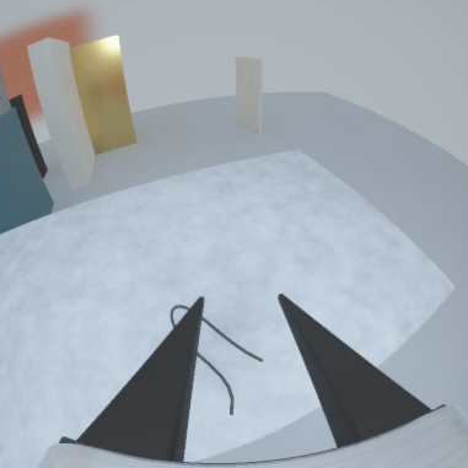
tool-frame planar end effector move to the spot at pixel (157, 299) - 133 mm to the left, 130 mm down
the spot at pixel (222, 289) approach depth from the gripper tips - 273 mm
lateral and vertical gripper move to the spot at pixel (82, 429) - 231 mm to the left, 274 mm down
remaining fingertip advance to the spot at pixel (157, 299) - 257 mm
required lateral move for the spot at pixel (222, 289) - left
